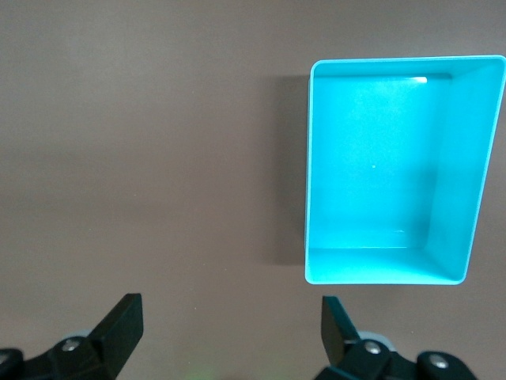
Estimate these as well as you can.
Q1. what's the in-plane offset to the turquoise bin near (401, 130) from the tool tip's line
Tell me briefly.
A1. That's 251 mm to the right and 119 mm up.

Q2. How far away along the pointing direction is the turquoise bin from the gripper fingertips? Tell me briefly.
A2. Still 343 mm.

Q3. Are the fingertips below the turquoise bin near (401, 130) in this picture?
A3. Yes.

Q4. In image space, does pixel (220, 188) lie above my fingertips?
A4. Yes.

